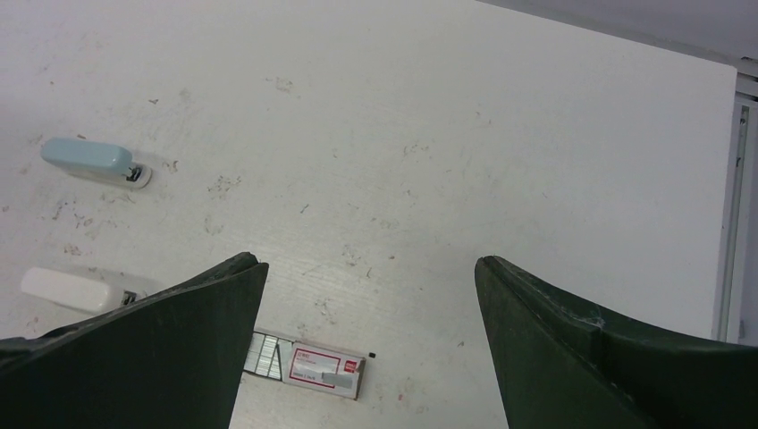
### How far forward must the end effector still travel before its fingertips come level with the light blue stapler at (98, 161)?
211 millimeters

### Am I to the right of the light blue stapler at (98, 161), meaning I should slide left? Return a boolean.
True

